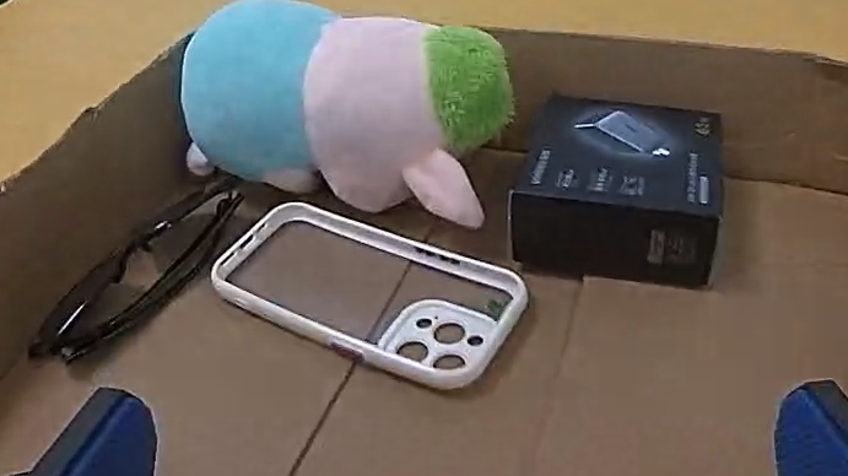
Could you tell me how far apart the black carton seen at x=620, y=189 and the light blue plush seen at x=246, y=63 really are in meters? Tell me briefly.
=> Roughly 0.196 m in a straight line.
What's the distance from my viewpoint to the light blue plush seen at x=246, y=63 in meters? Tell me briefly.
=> Its depth is about 0.372 m.
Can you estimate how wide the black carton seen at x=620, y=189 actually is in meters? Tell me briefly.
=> Approximately 0.096 m.
